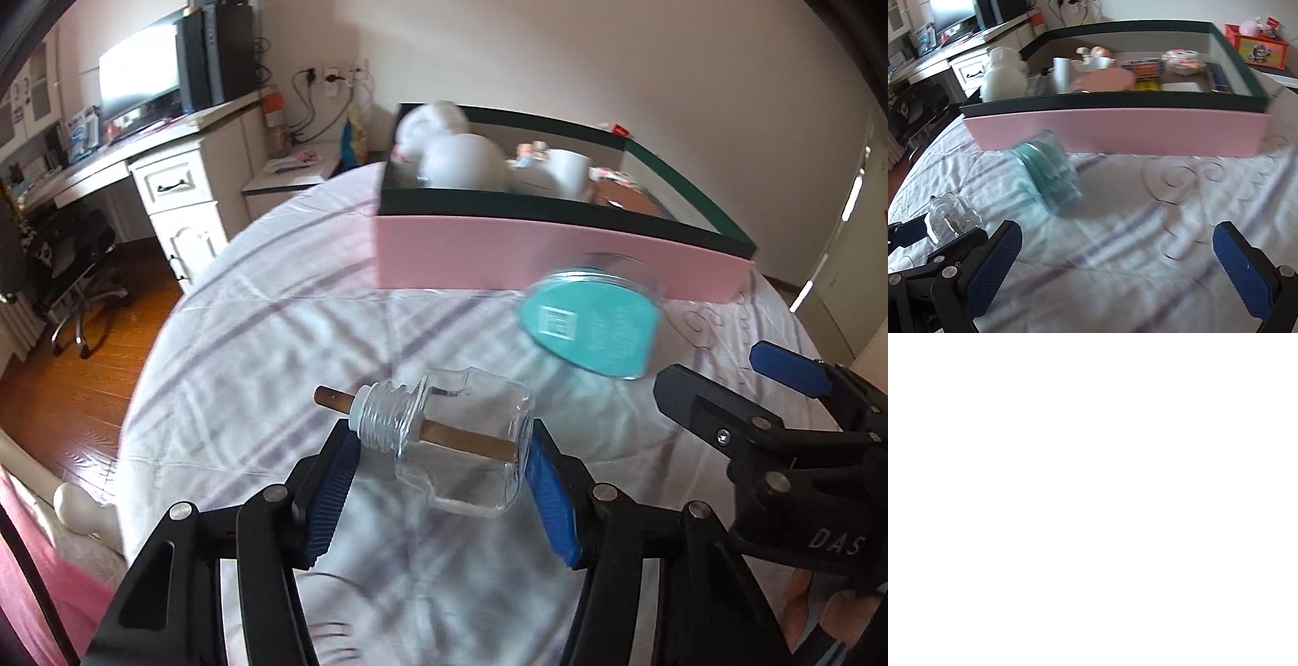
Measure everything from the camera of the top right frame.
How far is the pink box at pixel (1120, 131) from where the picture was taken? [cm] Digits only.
17.2
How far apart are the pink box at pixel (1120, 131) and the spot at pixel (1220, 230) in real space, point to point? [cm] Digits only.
10.4
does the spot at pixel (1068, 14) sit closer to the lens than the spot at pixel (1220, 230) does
no
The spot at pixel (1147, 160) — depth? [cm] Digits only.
17.8
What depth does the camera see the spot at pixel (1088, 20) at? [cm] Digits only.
110.6
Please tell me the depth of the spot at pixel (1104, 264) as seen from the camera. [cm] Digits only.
13.0
